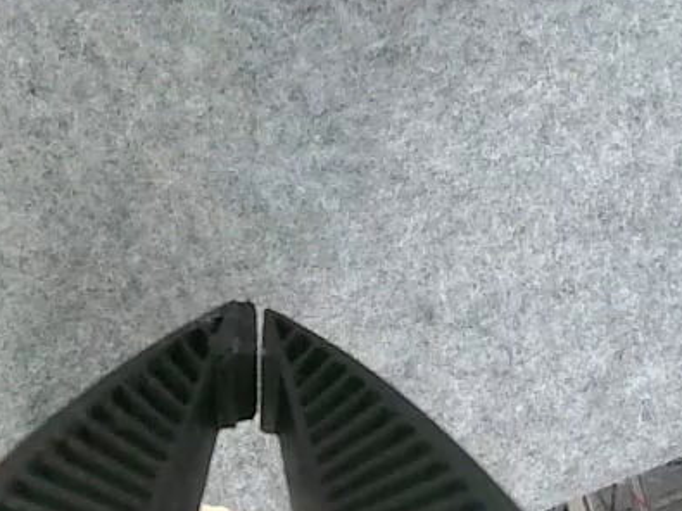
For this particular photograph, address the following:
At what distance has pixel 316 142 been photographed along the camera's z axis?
0.24 meters

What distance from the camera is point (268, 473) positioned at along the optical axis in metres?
0.27

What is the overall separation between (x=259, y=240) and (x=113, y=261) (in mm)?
46

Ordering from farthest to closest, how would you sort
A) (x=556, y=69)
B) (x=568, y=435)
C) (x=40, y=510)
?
1. (x=568, y=435)
2. (x=556, y=69)
3. (x=40, y=510)

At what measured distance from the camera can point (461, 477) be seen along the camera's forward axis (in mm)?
94

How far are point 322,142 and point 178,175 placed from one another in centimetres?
4.5

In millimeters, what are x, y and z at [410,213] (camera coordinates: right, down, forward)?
(22, -14, 252)

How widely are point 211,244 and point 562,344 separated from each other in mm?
126

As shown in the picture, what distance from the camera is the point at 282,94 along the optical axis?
234mm

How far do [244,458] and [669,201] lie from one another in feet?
0.55

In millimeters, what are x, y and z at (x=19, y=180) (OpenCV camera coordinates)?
(-96, -22, 230)

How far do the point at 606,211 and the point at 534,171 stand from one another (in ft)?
0.10

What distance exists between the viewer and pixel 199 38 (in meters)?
0.23

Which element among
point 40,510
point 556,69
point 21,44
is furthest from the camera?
point 556,69

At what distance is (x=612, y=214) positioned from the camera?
0.26 meters

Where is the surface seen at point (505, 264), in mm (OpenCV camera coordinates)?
(55, 3, 263)

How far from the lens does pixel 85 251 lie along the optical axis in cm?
23.9

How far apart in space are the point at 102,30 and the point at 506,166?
0.13 m

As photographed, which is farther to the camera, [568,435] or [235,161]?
[568,435]

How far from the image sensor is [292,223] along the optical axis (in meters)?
0.25

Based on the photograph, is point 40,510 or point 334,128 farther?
point 334,128

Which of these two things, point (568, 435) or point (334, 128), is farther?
point (568, 435)

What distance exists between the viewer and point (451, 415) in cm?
27.6
